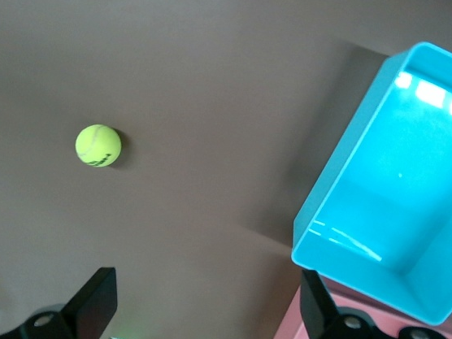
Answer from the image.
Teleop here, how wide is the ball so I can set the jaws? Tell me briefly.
Roughly 6.6 centimeters.
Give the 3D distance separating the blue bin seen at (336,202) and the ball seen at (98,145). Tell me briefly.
I'd say 38.2 centimeters.
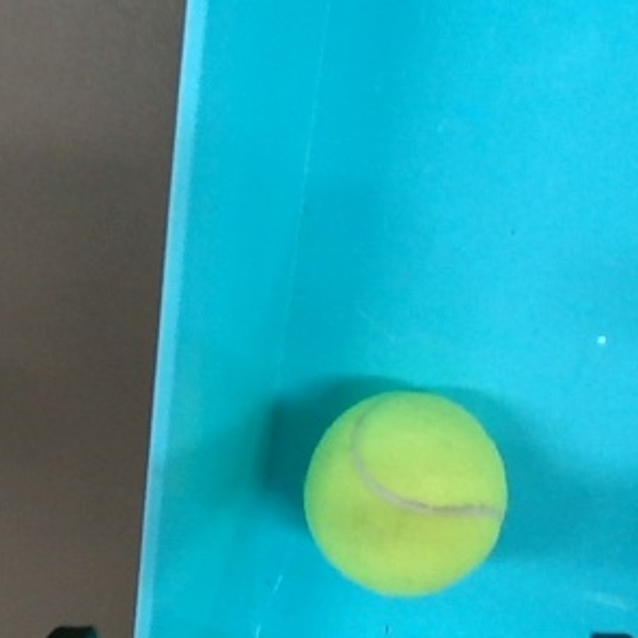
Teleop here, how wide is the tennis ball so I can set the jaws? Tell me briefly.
Roughly 6.4 centimeters.
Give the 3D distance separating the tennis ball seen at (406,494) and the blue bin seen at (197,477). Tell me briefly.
I'd say 6.1 centimeters.
